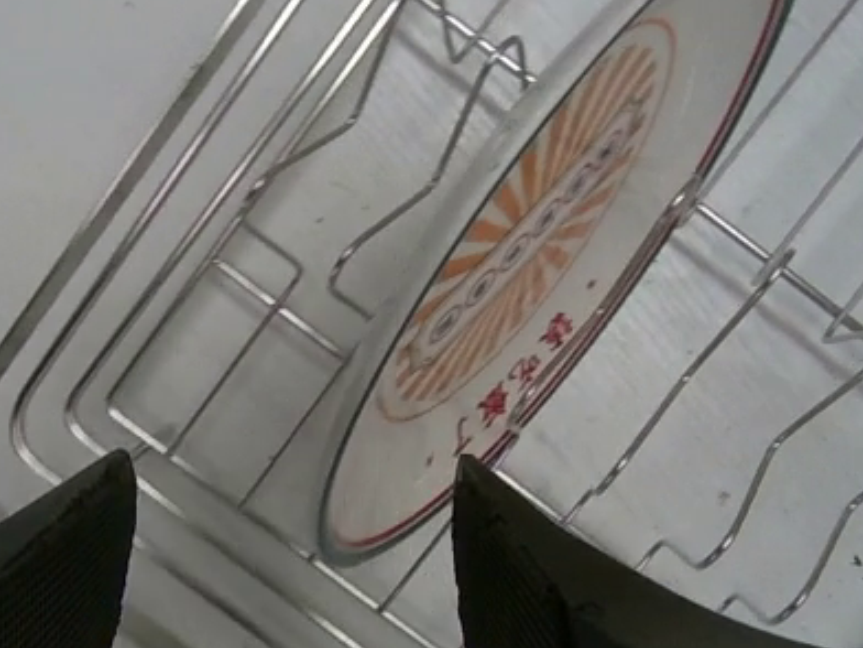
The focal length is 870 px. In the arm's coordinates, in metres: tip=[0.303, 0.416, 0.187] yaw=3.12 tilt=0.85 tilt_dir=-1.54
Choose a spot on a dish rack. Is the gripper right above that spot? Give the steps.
Dish rack: at (782, 433)
Going straight down, the gripper lands at: (336, 408)
Error right in the picture ≈ 0.160 m
Error up in the picture ≈ -0.007 m
Picture right, in the arm's axes = (cos(yaw), sin(yaw)) = (cos(3.12), sin(3.12)) = (-1.000, 0.022)
Picture up, in the arm's axes = (-sin(yaw), cos(yaw)) = (-0.022, -1.000)
Move = error right × picture right + error up × picture up = 0.160 × (-1.000, 0.022) + (-0.007) × (-0.022, -1.000) = (-0.160, 0.011) m
Target = tip + move = (0.303, 0.416) + (-0.160, 0.011) = (0.143, 0.427) m
Length of the move = √((-0.160)² + 0.011²) = 0.160 m
Lined up (within 0.02 m)? 0.160 ≥ 0.02, so no
